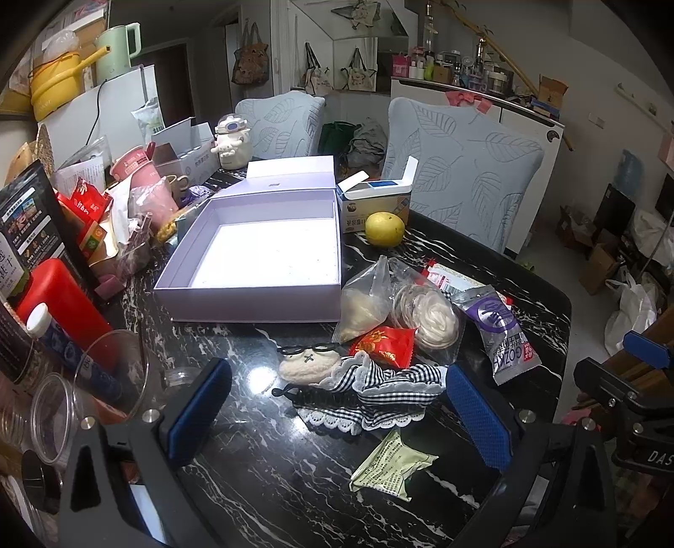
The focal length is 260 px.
Prompt: The table at 261,476 is how far from the camera? Report lengths in cm.
Response: Around 17.1 cm

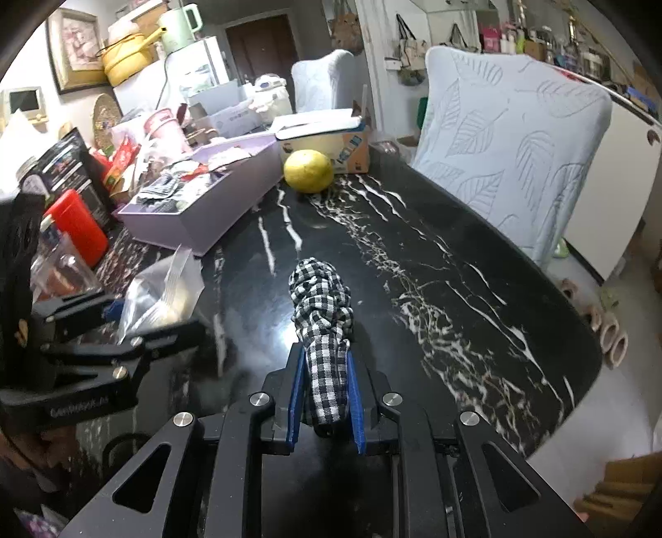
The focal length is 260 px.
Prompt: The black-and-white checked scrunchie at 321,311 is how far from the camera? Report lengths in cm.
Response: Around 12.2 cm

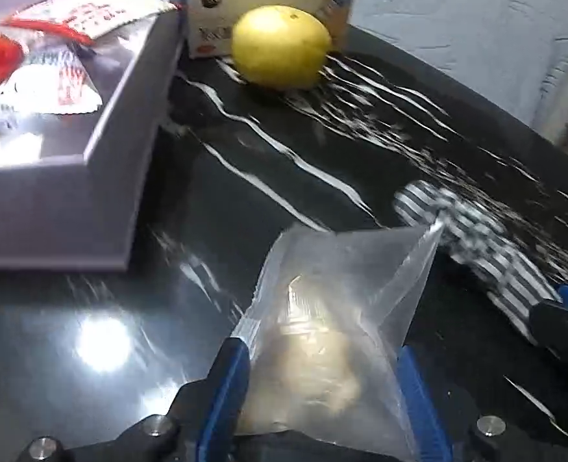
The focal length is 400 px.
Prompt: The yellow fruit at 281,47 is how far from the camera? Report lengths in cm.
Response: Around 20.2 cm

